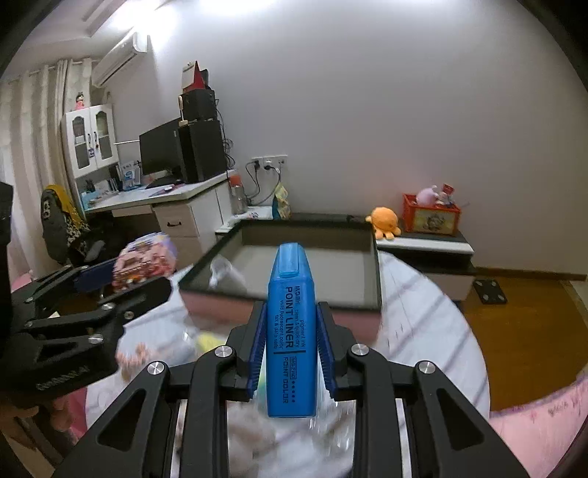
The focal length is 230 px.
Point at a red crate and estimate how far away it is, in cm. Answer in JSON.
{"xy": [430, 216], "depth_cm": 105.4}
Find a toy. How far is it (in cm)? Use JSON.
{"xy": [144, 261], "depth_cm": 13.3}
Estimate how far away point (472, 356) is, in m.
0.19
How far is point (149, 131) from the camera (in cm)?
132.0
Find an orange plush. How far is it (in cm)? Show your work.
Pixel: (383, 220)
Edge pixels: (375, 207), (393, 239)
Size in pixels = √((393 − 375)² + (239 − 207)²) = 37 px
Physical size ≈ 18.6 cm
Distance from the camera = focal length × physical size / size in pixels = 230 × 18.6 / 37 = 115.6 cm
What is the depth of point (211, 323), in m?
0.31
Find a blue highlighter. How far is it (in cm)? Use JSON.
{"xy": [293, 331], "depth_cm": 9.8}
